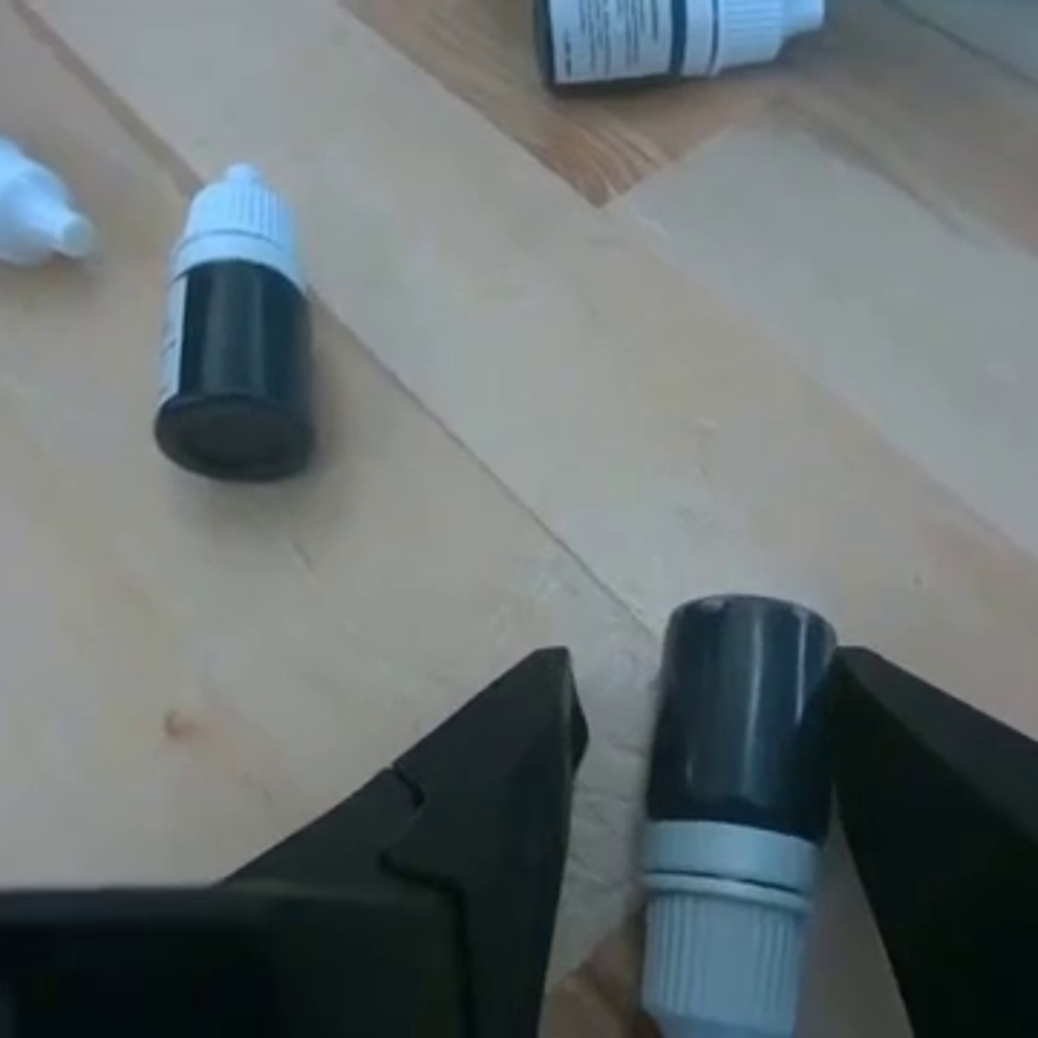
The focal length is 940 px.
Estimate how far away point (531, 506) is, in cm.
12.1
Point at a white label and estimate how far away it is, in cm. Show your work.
Location: (601, 53)
Opposite edges: (552, 41), (670, 41)
Size in the image = 670 - 552 = 118 px
Real size ≈ 1.9 cm
Depth = focal length × real size / size in the image = 940 × 1.9 / 118 = 15.1 cm
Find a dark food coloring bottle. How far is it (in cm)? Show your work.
Location: (237, 327)
Opposite edges: (165, 322), (307, 322)
Size in the image = 307 - 165 = 142 px
Real size ≈ 1.7 cm
Depth = focal length × real size / size in the image = 940 × 1.7 / 142 = 11.3 cm
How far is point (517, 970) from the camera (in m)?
0.08
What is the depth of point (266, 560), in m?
0.12
